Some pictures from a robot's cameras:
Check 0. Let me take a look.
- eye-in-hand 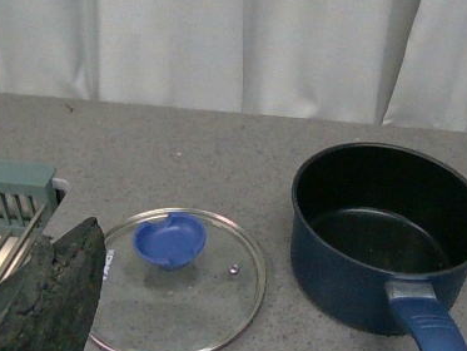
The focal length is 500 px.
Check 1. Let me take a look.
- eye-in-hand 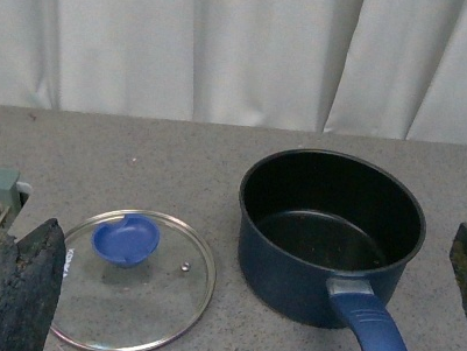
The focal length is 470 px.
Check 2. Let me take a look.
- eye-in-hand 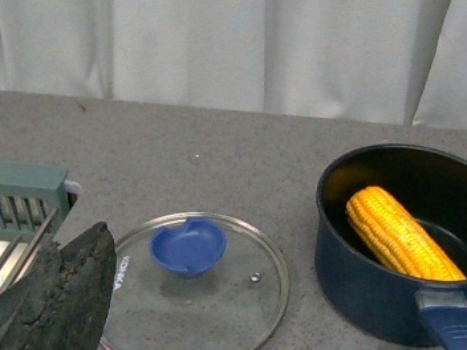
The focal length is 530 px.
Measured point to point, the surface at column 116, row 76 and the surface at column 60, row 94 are 8.9 cm apart.
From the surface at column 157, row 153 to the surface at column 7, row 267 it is 19.9 cm.
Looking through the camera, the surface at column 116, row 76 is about 71.6 cm away.
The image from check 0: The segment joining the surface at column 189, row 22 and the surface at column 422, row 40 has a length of 29.3 cm.
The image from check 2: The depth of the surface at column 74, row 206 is 56.2 cm.
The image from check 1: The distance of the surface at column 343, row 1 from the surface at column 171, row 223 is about 36.0 cm.
